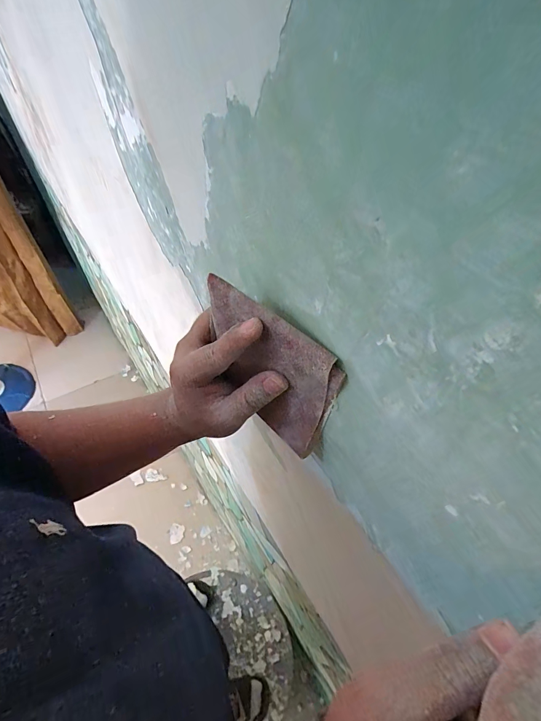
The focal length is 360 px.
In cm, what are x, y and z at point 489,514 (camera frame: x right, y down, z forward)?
(10.1, 7.1, 16.8)

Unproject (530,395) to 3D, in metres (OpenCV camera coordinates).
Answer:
(0.089, 0.012, 0.125)

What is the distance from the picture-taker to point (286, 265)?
0.218 metres

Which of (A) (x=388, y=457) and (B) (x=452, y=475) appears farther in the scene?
(A) (x=388, y=457)

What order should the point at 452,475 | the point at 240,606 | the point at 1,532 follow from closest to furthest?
the point at 452,475 → the point at 1,532 → the point at 240,606

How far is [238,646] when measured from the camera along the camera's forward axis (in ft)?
3.871

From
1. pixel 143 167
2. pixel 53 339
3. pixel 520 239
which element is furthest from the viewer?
pixel 53 339

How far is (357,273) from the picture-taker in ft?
0.549

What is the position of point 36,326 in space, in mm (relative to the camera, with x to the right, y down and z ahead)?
(-1400, -204, 2182)

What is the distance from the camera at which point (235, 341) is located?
9.34 inches

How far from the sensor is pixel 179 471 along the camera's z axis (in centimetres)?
185.7

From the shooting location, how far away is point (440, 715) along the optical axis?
145 mm

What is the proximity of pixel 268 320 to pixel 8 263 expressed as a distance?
2101mm

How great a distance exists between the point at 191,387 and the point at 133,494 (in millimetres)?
1767

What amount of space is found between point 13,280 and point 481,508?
228.5 centimetres

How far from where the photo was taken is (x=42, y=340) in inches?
88.77

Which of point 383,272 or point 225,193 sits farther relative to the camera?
point 225,193

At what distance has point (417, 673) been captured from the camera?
15.2cm

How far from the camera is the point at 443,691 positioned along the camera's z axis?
0.146 m

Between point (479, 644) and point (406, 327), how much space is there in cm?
13.7

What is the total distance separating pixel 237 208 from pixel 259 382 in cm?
11.9

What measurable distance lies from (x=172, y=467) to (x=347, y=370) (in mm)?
1817

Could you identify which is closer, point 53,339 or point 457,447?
point 457,447
